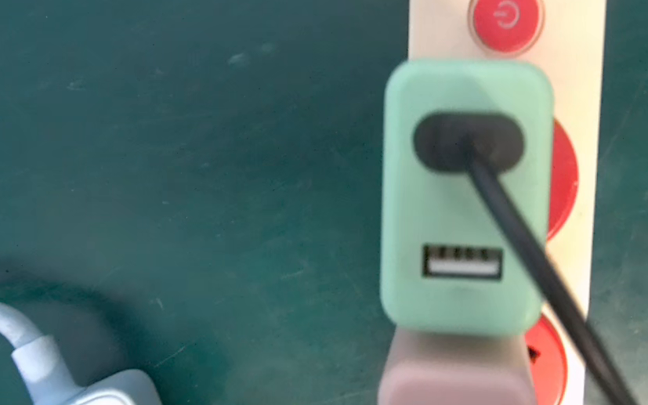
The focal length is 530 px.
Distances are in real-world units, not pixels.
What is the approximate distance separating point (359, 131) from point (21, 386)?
14.0cm

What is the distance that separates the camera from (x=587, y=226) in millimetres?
116

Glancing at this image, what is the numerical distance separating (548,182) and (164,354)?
0.478 feet

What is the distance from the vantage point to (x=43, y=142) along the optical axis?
0.612 feet

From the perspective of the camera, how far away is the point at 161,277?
0.181 metres

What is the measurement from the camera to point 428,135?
75 mm

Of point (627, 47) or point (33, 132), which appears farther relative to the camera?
point (33, 132)

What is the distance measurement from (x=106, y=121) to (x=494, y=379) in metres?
0.145

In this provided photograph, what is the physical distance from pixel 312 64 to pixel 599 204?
0.303 ft

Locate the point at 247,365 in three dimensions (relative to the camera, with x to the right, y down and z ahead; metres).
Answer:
(-0.022, 0.048, 0.177)

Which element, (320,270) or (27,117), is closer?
(320,270)

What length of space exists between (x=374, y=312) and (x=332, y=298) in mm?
13

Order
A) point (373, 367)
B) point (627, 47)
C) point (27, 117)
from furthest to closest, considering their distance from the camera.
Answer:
point (27, 117) → point (373, 367) → point (627, 47)

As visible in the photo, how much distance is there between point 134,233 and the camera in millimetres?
182

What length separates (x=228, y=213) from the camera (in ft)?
0.563

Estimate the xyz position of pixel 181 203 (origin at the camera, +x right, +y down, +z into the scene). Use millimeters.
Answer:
(-42, 0, 176)

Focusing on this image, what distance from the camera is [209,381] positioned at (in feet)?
0.594

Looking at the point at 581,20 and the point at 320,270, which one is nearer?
the point at 581,20

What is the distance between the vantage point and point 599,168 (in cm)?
13.8

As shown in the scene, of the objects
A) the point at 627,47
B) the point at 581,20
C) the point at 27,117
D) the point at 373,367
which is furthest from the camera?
the point at 27,117

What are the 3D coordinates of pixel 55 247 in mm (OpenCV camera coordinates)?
(-83, 13, 190)

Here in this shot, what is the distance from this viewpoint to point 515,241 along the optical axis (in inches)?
2.87

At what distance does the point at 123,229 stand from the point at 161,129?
32mm
